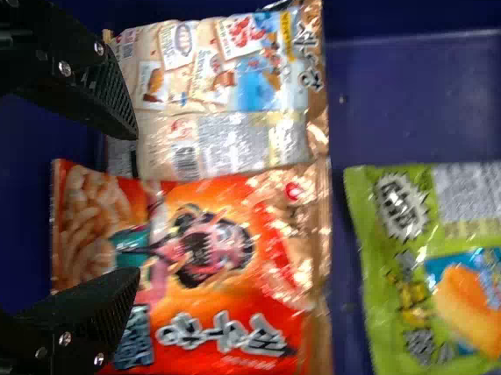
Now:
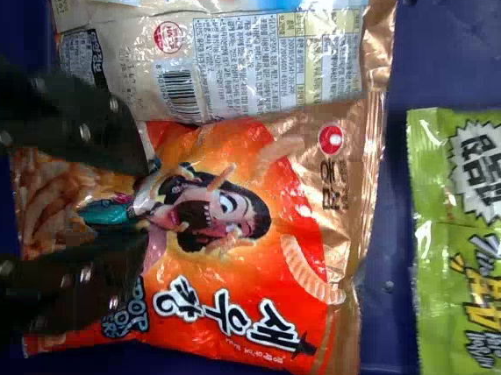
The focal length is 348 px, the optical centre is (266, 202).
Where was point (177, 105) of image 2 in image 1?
[185, 170]
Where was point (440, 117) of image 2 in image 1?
[366, 172]
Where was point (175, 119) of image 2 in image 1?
[182, 179]
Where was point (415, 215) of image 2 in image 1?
[358, 245]
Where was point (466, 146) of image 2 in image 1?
[384, 190]
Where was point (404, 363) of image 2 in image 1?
[363, 373]
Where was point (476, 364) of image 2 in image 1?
[415, 363]
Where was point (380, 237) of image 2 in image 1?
[337, 266]
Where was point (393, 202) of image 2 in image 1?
[345, 240]
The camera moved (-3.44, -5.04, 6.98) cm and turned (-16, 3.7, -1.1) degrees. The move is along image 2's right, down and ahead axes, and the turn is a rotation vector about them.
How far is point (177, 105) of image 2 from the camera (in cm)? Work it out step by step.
Same point in image 1: (185, 170)
Lens distortion: small
Without the rotation = (185, 170) rotated by (16, -3.7, 1.1) degrees = (156, 63)
Disparity in y = 63 - 105 = -42 px
Pixels from centre = 63 - 202 = -139 px
Depth = (focal length · move down - pixels from centre · move ahead) / disparity = (348 · (-5.04) - (-139) · 6.98) / (-42) = (-1753.92 - (-970.22)) / (-42) = -783.7 / (-42) = 18.7 cm
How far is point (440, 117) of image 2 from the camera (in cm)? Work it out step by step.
Same point in image 1: (366, 172)
Lens distortion: small
Without the rotation = (366, 172) rotated by (16, -3.7, 1.1) degrees = (349, 72)
Disparity in x = 349 - 440 = -91 px
Pixels from centre = 349 - 266 = 83 px
Depth = (focal length · move right - pixels from centre · move ahead) / disparity = (348 · (-3.44) - 83 · 6.98) / (-91) = (-1197.12 - 579.34) / (-91) = -1776.46 / (-91) = 19.5 cm
